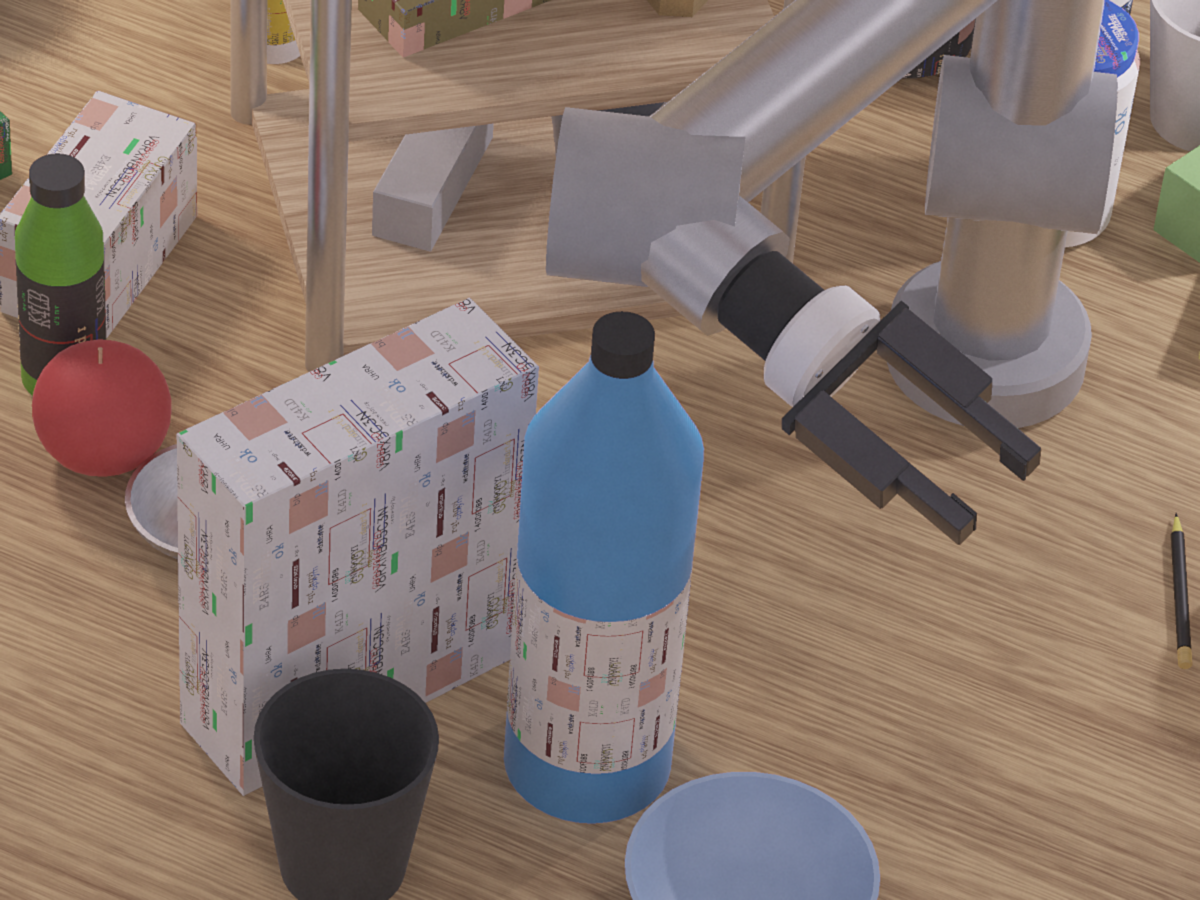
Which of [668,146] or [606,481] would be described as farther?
[668,146]

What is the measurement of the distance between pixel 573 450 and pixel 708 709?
0.276m

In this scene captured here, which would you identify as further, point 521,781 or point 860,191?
point 860,191

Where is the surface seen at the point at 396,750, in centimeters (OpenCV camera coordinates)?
(-10.3, 15.2, 231.4)

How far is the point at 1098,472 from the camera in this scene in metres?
2.564

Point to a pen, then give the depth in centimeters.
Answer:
(1181, 596), 249.1 centimeters

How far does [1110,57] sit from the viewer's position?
8.518ft

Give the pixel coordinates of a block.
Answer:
[426,183]

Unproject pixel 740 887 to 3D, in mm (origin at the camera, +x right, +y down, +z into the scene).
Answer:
(72, 223, 2335)

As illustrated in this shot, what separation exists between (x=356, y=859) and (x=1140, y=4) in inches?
34.80

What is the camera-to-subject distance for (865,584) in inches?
98.19

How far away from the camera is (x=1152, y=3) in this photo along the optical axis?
8.881 feet

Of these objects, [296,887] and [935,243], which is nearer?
[296,887]

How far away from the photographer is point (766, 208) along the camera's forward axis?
8.474 feet

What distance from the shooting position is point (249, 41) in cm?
268.1

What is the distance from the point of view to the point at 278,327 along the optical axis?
8.556 feet

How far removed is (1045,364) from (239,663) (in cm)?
53.7

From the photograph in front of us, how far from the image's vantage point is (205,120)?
8.950 feet

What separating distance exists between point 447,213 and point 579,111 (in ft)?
0.998
